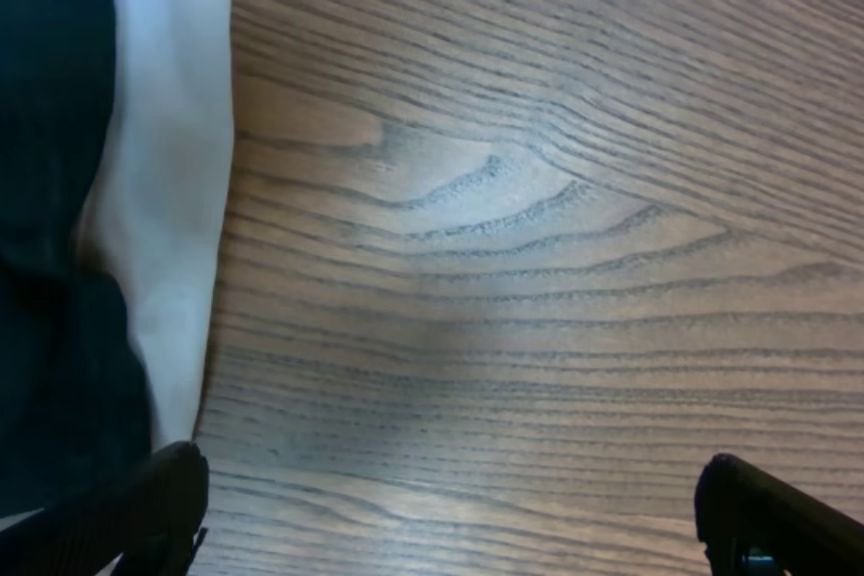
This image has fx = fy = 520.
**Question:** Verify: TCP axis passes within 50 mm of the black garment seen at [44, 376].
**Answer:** no

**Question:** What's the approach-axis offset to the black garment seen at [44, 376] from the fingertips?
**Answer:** 37 mm

